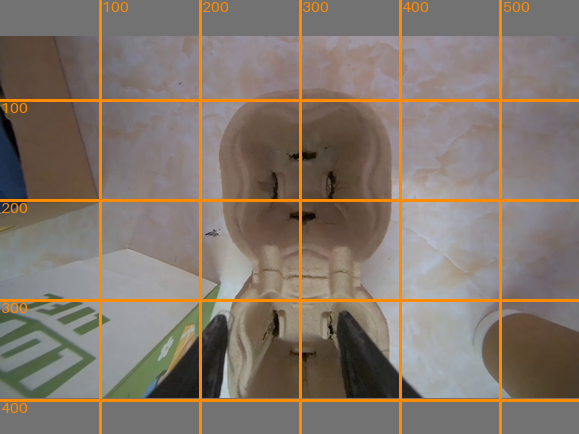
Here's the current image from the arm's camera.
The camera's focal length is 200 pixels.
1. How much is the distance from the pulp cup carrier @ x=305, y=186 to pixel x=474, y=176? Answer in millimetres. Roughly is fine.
162
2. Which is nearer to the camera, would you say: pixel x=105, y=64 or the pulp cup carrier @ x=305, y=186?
pulp cup carrier @ x=305, y=186
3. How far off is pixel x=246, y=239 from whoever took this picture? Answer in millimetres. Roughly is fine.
133
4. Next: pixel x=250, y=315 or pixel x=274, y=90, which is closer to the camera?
pixel x=250, y=315
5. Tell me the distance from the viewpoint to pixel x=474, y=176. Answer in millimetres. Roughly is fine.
191
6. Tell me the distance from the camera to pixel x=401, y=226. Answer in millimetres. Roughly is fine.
198
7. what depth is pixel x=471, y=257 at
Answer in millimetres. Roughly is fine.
194
